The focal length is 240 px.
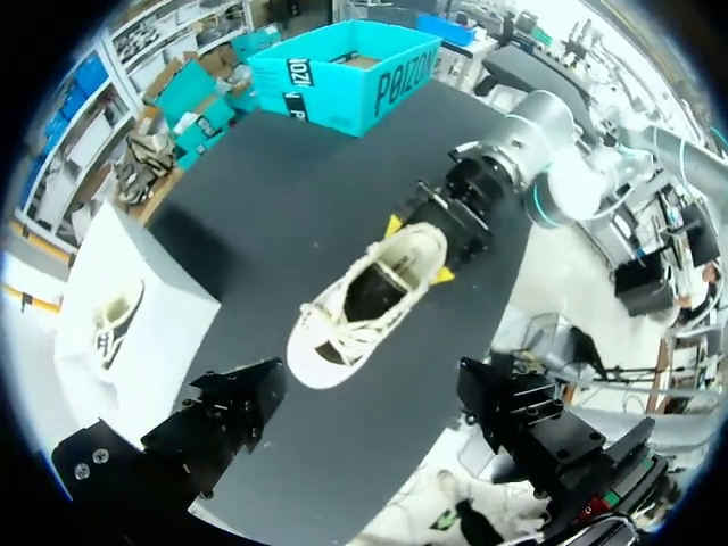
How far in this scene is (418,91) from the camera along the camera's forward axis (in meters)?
0.49

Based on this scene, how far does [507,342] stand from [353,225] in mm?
1004

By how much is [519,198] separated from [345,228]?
14.49 inches

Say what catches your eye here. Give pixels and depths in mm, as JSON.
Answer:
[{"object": "shoe", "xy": [362, 306], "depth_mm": 261}]

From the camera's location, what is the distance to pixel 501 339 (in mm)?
997

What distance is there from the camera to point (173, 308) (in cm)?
20.9

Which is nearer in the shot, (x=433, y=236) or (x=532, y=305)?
(x=433, y=236)

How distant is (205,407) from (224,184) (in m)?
0.45

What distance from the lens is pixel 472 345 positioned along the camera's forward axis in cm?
33.1

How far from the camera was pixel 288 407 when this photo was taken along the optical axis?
0.29 m

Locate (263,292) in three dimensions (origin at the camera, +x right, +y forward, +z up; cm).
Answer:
(-15.7, 32.8, -1.9)

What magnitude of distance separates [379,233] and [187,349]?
34.3cm

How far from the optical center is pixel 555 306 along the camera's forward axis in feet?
3.80

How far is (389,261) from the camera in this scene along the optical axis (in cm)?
33.1

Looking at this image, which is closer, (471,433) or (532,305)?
(471,433)

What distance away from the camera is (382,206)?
0.38 m

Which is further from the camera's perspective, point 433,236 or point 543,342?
point 543,342

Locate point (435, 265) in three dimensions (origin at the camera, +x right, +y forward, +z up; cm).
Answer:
(8.5, 30.9, 1.9)
